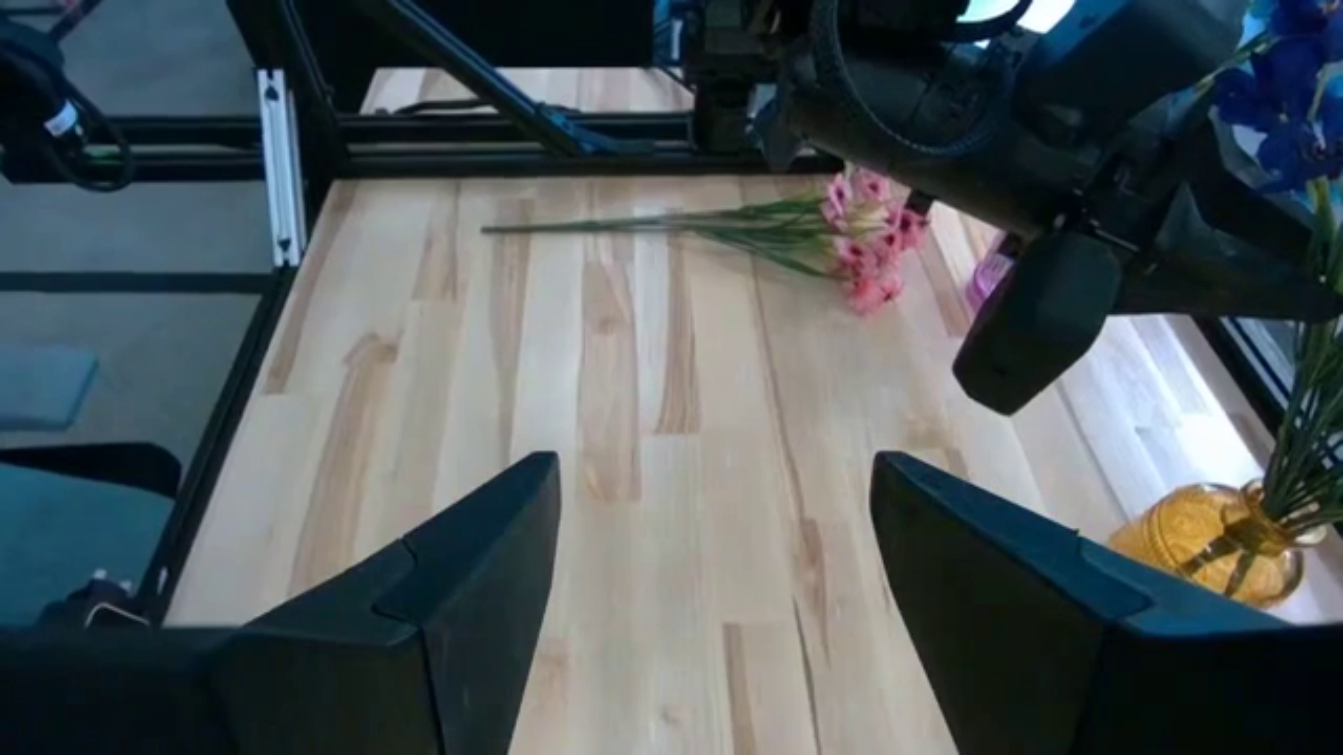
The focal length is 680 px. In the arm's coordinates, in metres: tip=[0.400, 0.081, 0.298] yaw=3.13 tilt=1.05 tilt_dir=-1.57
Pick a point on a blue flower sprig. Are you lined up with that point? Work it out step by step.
Blue flower sprig: at (1281, 97)
Spot straight below the gripper: below the picture
Gap right in the picture ≈ 0.196 m
Gap up in the picture ≈ 0.162 m
Picture right, in the arm's axes = (cos(yaw), sin(yaw)) = (cos(3.13), sin(3.13)) = (-1.000, 0.012)
Picture up, in the arm's axes = (-sin(yaw), cos(yaw)) = (-0.012, -1.000)
Move = gap right * picture right + gap up * picture up = 0.196 * (-1.000, 0.012) + 0.162 * (-0.012, -1.000) = (-0.198, -0.160) m
New position = tip + move = (0.400, 0.081) + (-0.198, -0.160) = (0.202, -0.079) m
Length of the move = sqrt((-0.198)^2 + (-0.160)^2) = 0.255 m
Lined up (within 0.02 m)? 0.255 >= 0.02, so no
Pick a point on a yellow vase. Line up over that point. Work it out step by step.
Yellow vase: at (1205, 535)
Spot straight below the gripper: below the picture
Gap right in the picture ≈ 0.255 m
Gap up in the picture ≈ 0.096 m
Picture right, in the arm's axes = (cos(yaw), sin(yaw)) = (cos(3.13), sin(3.13)) = (-1.000, 0.012)
Picture up, in the arm's axes = (-sin(yaw), cos(yaw)) = (-0.012, -1.000)
Move = gap right * picture right + gap up * picture up = 0.255 * (-1.000, 0.012) + 0.096 * (-0.012, -1.000) = (-0.256, -0.093) m
New position = tip + move = (0.400, 0.081) + (-0.256, -0.093) = (0.144, -0.012) m
Length of the move = sqrt((-0.256)^2 + (-0.093)^2) = 0.272 m
Lined up before moving (within 0.02 m)? 0.272 >= 0.02, so no
